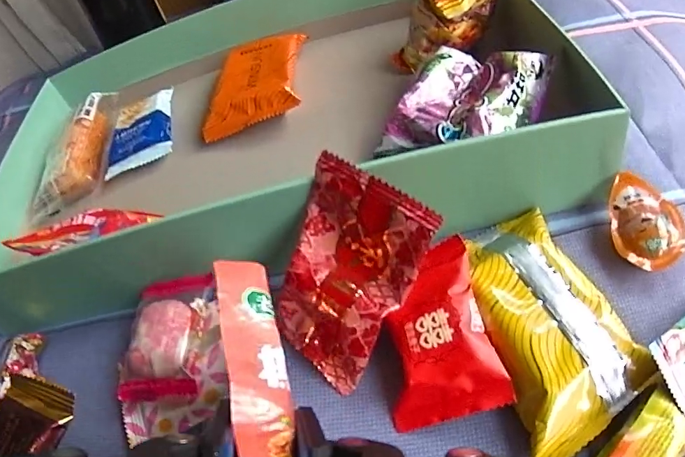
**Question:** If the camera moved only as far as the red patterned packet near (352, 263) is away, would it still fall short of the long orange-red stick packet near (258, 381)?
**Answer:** no

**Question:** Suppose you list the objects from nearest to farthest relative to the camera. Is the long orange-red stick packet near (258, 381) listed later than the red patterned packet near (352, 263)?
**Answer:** no

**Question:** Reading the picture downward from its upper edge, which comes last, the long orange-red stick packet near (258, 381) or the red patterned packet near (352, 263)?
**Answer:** the long orange-red stick packet

